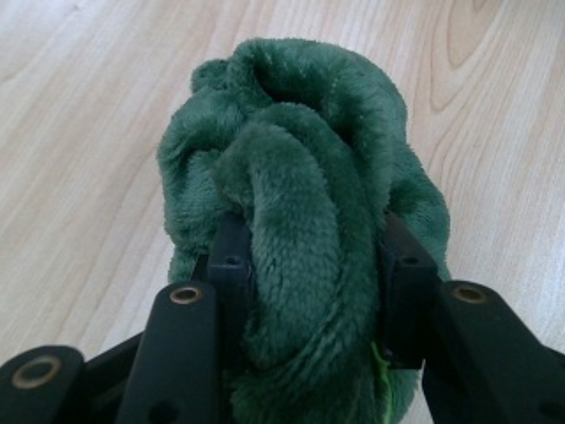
Query: I want the one farther from the camera, the spot at (165, 260) or the spot at (447, 324). Format: JSON
Result: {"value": "spot at (165, 260)"}
Query: Say the depth of the spot at (422, 329). In inches, please. Roughly is fine. Format: JSON
Result: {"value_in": 3}
Query: Camera-to-spot at (170, 246) range? In inches, please. Roughly is fine. Format: JSON
Result: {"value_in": 7}
Query: How far is the spot at (170, 246) away from the spot at (22, 34)? In inches, please. Roughly is fine. Format: JSON
Result: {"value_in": 6}
